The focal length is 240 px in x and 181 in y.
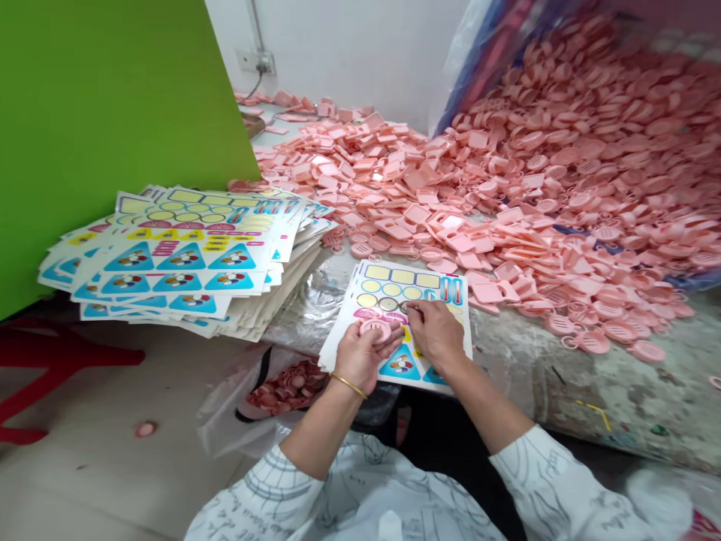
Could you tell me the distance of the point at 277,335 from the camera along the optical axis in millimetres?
384

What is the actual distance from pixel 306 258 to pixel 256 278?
6.21 inches

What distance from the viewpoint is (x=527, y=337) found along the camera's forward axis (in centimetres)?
41.4

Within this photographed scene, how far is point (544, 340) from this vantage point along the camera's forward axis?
41.3cm

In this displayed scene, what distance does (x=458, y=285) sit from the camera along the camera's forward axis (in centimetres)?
46.2

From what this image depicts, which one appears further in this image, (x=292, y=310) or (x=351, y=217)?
(x=351, y=217)

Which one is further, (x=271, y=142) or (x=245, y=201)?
(x=271, y=142)

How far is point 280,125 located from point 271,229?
0.901 metres

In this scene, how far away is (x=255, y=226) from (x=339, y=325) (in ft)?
0.843

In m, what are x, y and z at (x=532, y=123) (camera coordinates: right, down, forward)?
(0.453, -0.513, 0.613)

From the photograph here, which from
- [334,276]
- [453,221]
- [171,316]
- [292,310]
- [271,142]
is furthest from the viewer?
[271,142]

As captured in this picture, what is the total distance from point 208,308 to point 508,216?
687mm

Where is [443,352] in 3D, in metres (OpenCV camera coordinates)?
(0.111, 0.145, 0.312)

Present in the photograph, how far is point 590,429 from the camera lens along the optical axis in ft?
1.048

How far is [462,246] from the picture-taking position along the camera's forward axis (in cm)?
51.3

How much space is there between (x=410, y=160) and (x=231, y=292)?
66.2 centimetres

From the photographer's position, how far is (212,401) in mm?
503

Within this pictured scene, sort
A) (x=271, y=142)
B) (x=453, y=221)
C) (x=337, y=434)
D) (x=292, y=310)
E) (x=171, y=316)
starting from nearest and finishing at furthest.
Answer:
1. (x=337, y=434)
2. (x=171, y=316)
3. (x=292, y=310)
4. (x=453, y=221)
5. (x=271, y=142)

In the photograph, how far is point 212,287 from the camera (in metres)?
0.326

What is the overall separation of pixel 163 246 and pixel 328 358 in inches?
12.70

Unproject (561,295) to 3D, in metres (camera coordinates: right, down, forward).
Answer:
(0.406, 0.066, 0.459)

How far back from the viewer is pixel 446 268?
1.664 ft

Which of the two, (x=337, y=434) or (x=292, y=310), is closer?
(x=337, y=434)
